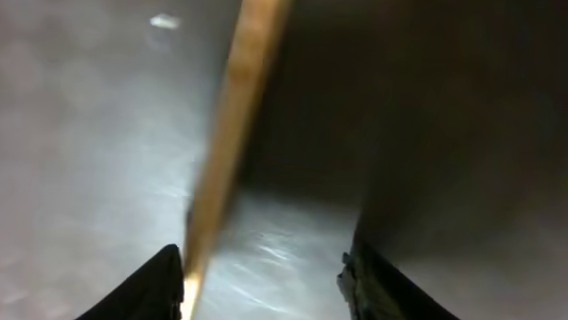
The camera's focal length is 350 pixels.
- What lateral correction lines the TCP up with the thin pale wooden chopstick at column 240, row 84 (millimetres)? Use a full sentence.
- Laterally, the thin pale wooden chopstick at column 240, row 84 lies away from the gripper tips by 5 mm to the left.
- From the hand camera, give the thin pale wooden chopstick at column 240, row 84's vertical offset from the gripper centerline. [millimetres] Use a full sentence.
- For the arm to point straight at the thin pale wooden chopstick at column 240, row 84, its up/down shift in the gripper's own frame is 50 mm up.
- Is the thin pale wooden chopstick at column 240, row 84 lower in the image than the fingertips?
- No.
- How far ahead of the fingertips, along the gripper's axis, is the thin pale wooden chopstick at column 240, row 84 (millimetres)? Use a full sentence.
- The gripper's remaining advance to be level with the thin pale wooden chopstick at column 240, row 84 is 13 mm.
